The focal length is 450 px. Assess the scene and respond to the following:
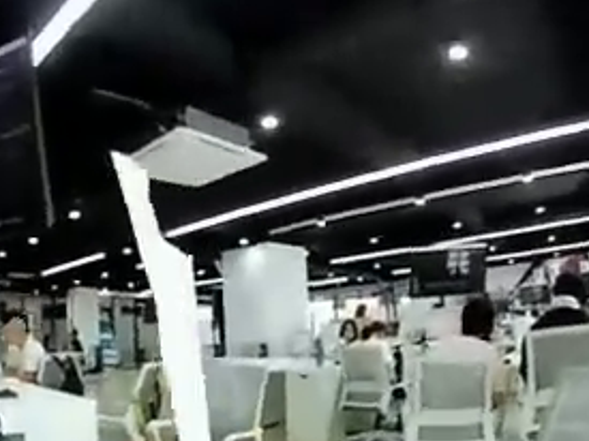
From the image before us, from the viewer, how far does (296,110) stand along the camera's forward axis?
144.52 inches

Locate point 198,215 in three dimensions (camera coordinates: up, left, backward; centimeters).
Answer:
(7.2, 117.8, -545.1)

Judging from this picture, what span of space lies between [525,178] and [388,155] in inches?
74.71

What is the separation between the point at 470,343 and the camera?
2.33m

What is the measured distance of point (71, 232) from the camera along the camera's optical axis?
5270 millimetres

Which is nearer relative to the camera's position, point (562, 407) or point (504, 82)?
point (562, 407)

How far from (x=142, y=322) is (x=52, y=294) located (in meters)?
1.40

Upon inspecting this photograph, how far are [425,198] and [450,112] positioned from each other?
1.91m

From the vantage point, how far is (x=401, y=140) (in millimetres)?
4265

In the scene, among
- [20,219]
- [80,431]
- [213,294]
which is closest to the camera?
[20,219]

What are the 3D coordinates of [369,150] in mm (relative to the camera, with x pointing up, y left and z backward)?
(696, -761, -4434)

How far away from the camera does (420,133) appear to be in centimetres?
414.0

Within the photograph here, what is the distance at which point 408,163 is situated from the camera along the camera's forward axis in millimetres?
4405

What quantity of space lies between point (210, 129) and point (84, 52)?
3.595 feet

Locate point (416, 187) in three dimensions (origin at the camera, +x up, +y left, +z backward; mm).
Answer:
(431, -1524, -5451)

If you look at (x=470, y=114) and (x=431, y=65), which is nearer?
(x=431, y=65)

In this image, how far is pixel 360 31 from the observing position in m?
2.77

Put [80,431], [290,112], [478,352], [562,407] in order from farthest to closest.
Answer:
1. [290,112]
2. [478,352]
3. [80,431]
4. [562,407]

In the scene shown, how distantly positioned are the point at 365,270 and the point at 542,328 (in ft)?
15.58

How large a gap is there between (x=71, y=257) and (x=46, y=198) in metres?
5.17

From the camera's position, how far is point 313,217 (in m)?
5.95

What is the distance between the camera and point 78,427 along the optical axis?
1.80m

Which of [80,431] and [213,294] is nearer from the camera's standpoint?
[80,431]
